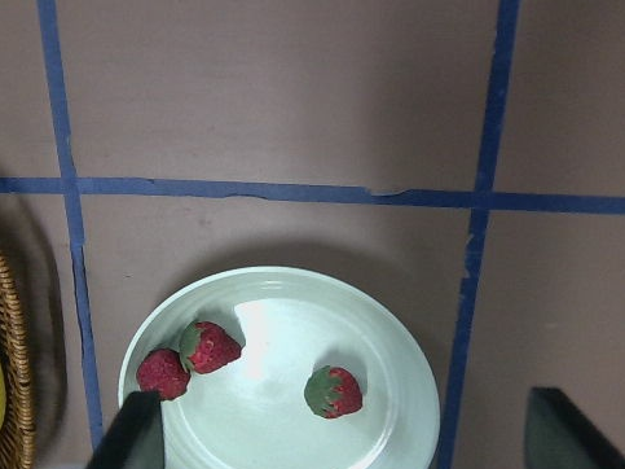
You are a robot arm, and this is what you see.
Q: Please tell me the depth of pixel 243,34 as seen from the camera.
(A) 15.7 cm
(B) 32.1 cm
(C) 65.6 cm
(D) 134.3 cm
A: B
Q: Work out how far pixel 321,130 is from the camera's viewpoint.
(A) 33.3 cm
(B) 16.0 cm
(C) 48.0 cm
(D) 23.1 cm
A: A
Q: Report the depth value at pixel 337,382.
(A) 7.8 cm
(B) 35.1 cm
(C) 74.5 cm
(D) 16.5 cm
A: B
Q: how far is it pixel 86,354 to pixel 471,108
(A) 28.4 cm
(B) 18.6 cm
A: A
